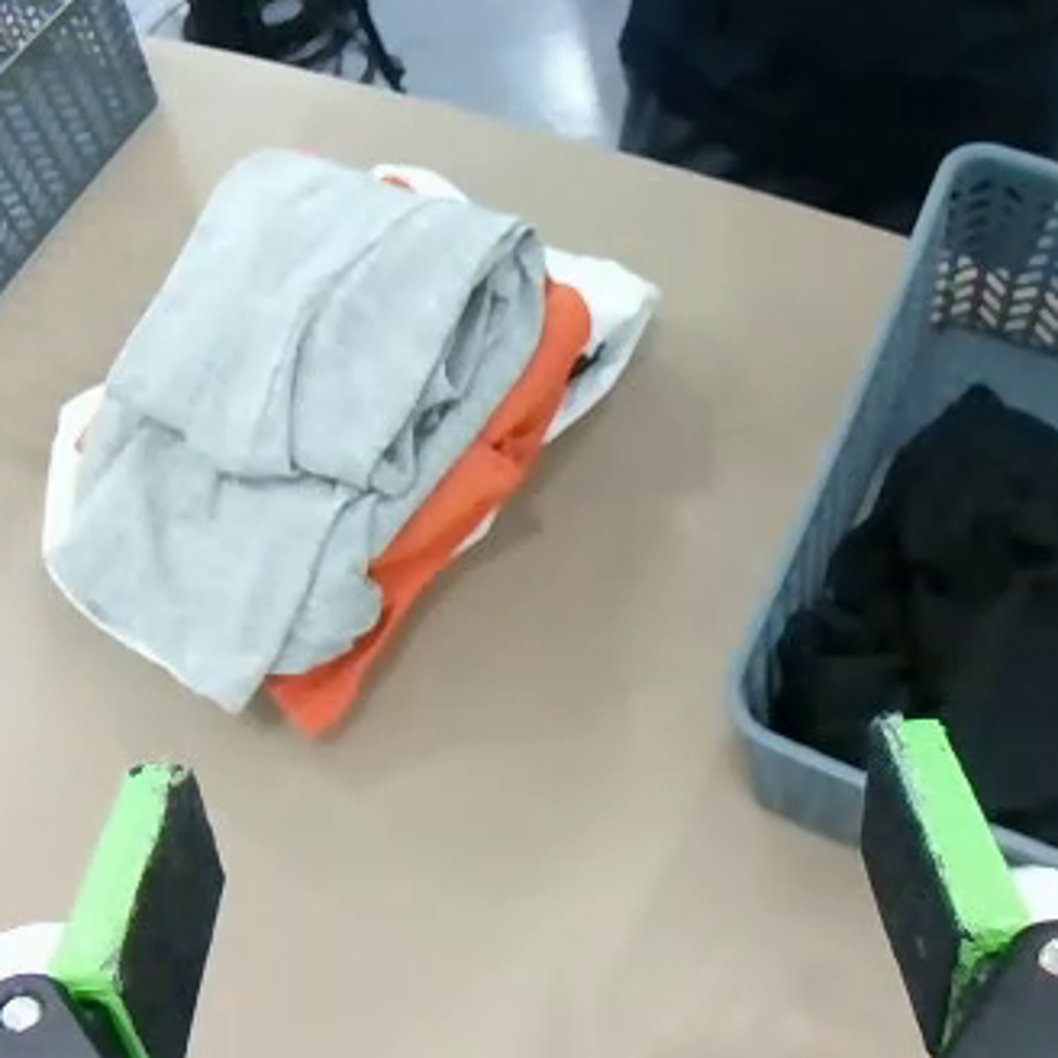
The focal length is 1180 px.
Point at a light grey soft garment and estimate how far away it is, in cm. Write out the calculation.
Location: (337, 337)
Edges: (151, 649), (419, 196)
Apparent size = sqrt((419 - 151)**2 + (649 - 196)**2) = 526 px
Physical size ~ 24.0 cm
Distance from the camera = focal length * physical size / apparent size = 1180 * 24.0 / 526 = 53.8 cm
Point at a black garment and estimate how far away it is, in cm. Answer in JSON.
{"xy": [1037, 595], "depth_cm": 46.3}
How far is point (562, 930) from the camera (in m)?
0.479
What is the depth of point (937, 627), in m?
0.475
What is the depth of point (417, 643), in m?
0.553
